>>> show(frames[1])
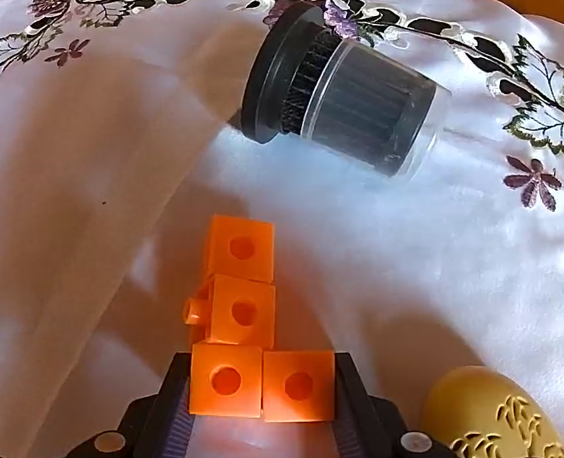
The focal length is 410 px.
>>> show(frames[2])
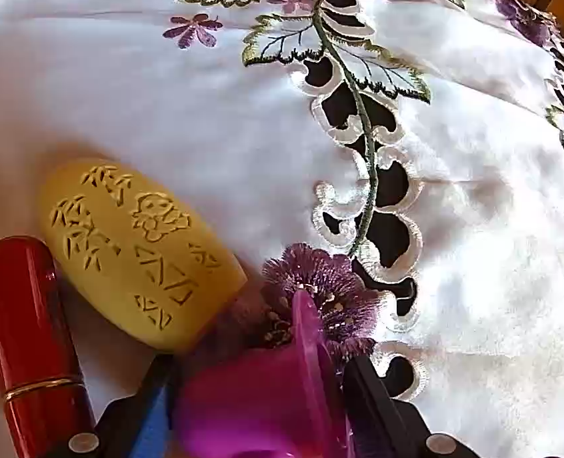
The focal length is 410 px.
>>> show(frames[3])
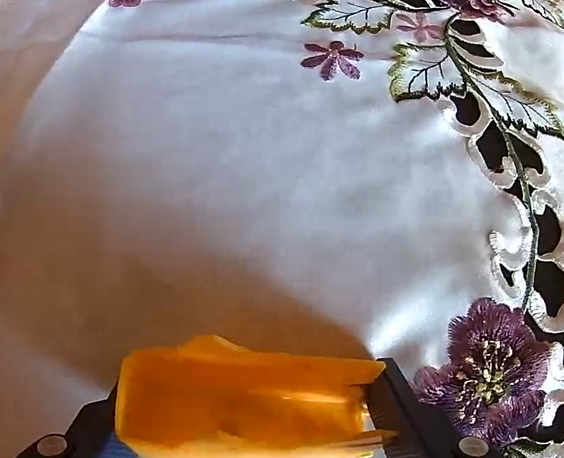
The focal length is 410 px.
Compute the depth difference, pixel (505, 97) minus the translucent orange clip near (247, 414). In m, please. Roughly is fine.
0.09 m

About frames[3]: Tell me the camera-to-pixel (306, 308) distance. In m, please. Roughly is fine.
0.13 m

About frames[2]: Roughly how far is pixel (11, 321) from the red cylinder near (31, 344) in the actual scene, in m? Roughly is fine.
0.01 m

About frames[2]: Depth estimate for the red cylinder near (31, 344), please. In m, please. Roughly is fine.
0.10 m

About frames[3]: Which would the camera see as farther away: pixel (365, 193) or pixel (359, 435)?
pixel (365, 193)

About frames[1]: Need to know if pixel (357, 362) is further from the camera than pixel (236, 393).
yep

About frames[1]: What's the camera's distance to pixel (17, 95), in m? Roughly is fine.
0.20 m

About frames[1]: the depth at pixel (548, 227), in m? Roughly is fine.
0.14 m

